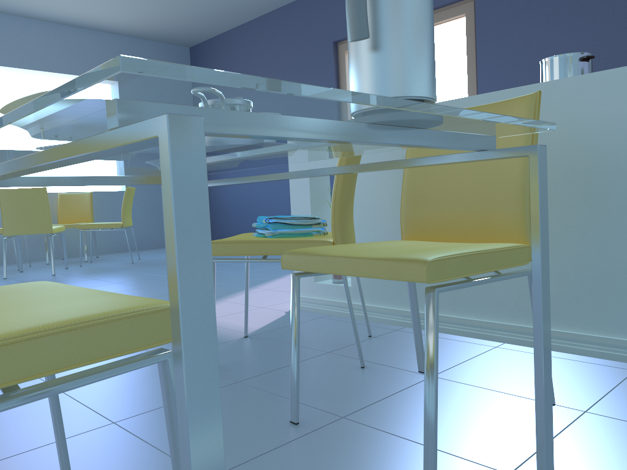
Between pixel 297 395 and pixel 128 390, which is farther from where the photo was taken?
pixel 128 390

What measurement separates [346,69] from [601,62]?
2272 mm

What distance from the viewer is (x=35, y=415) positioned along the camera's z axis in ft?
4.31

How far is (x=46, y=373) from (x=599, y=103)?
1.51m

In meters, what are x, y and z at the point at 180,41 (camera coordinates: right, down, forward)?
(-1.62, -2.35, 6.62)

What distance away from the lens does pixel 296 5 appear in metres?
5.44

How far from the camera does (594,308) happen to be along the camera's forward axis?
155 cm

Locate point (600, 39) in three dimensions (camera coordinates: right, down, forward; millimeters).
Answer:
(1838, -1253, 3479)

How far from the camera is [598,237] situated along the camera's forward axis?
60.0 inches

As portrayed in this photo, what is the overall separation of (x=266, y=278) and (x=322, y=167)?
4.56 feet

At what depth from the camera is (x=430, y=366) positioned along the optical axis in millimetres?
912

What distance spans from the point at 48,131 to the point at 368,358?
123cm

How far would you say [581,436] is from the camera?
3.48 ft

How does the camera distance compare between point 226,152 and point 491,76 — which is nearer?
point 226,152

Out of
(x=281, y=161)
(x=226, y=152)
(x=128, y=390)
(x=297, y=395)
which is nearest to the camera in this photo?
(x=226, y=152)

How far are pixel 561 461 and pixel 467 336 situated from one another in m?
0.87

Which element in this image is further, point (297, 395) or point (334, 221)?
point (334, 221)

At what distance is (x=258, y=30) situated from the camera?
19.3ft

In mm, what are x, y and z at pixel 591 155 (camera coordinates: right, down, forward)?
(777, -222, 1520)

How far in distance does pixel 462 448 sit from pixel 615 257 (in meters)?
0.79

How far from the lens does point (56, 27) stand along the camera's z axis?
576 centimetres

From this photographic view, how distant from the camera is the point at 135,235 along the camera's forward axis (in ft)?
21.0

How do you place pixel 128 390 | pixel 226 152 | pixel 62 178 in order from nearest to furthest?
1. pixel 226 152
2. pixel 62 178
3. pixel 128 390
